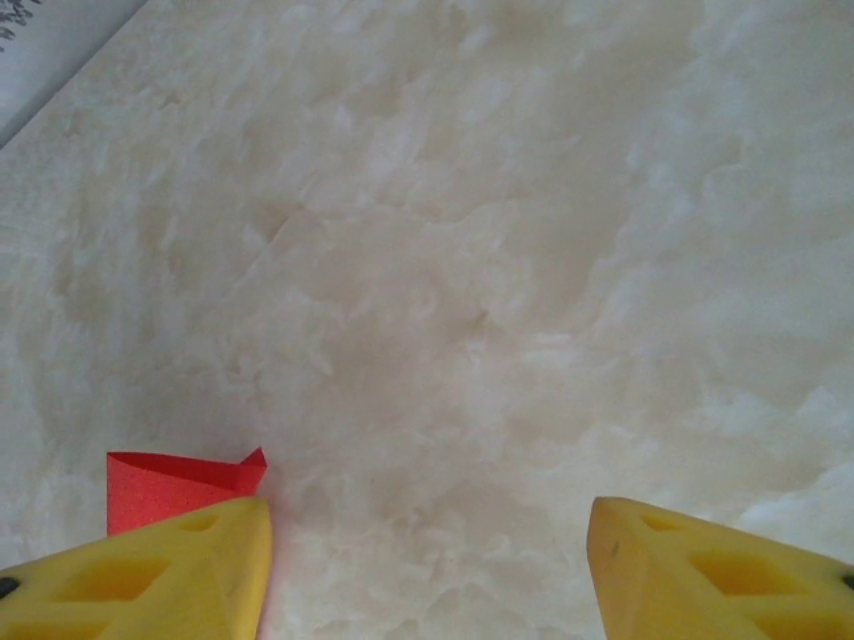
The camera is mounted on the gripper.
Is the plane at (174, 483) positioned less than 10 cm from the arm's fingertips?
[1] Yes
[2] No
[2]
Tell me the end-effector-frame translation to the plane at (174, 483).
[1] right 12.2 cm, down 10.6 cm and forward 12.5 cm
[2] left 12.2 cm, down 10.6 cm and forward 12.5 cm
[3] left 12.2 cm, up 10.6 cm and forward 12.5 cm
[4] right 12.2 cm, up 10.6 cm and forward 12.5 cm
[2]
